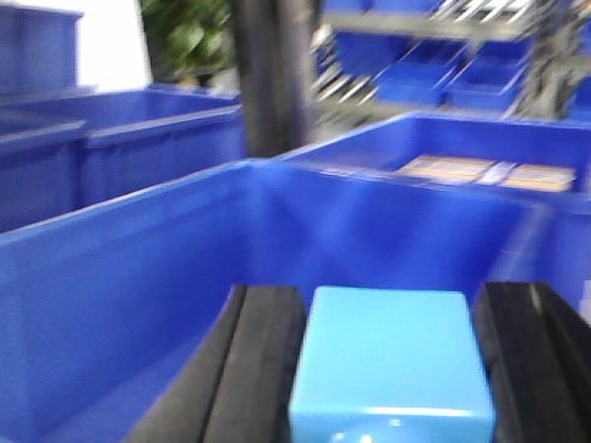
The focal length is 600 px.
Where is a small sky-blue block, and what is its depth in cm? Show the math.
Position in the image: (389, 368)
Edge pixels: (294, 382), (486, 382)
Span in pixels = 486 - 294 = 192 px
Physical span ~ 2.8 cm
Distance from the camera = focal length * physical span / span in pixels = 600 * 2.8 / 192 = 8.8 cm
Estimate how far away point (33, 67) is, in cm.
119.7
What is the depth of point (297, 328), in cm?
9.9
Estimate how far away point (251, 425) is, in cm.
7.8
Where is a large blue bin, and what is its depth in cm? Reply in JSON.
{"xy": [179, 295], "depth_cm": 56.8}
